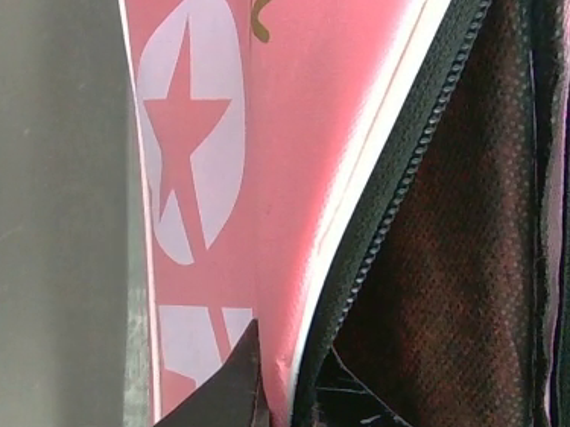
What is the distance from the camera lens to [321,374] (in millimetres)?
99

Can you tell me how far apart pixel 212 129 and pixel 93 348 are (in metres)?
0.155

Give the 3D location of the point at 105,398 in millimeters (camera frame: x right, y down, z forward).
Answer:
(-86, 89, 278)

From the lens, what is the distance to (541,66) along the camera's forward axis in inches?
4.76

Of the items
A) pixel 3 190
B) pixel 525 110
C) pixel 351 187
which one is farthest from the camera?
pixel 3 190

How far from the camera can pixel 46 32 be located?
27.7cm

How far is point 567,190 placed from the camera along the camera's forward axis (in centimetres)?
12.3

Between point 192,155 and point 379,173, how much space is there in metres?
0.101

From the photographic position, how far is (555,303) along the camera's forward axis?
12.7 cm

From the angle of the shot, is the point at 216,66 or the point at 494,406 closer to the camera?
the point at 494,406

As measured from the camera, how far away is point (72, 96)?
0.282 metres

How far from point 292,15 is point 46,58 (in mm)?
209

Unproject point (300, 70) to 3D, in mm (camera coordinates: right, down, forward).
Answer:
(2, -23, 100)

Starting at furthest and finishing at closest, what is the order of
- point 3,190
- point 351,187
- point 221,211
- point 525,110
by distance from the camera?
point 3,190
point 221,211
point 525,110
point 351,187

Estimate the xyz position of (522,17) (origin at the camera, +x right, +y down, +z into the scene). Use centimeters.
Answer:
(4.6, -3.8, 11.8)

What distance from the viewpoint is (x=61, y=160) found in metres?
0.276

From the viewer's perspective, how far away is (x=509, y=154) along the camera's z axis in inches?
5.09

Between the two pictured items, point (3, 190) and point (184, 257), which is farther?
point (3, 190)

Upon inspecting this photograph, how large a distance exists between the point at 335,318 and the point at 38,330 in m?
0.211

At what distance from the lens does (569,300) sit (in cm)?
12.6

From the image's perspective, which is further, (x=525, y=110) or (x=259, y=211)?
(x=525, y=110)

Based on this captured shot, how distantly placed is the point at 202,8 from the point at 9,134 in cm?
13.2
